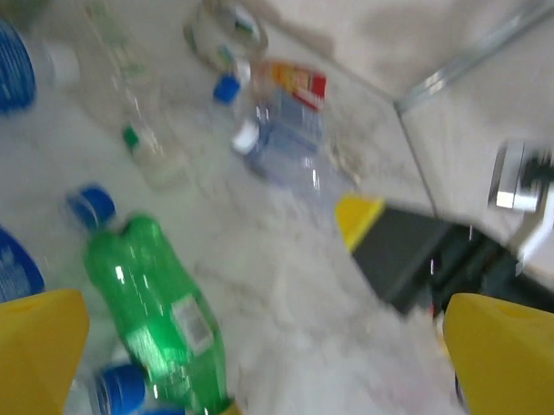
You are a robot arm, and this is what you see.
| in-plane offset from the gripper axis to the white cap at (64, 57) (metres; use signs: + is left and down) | +0.153, -0.035 |
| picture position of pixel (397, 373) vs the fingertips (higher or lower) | lower |
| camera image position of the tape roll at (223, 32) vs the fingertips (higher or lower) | higher |
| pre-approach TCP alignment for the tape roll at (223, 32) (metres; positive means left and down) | +0.053, -0.038 |
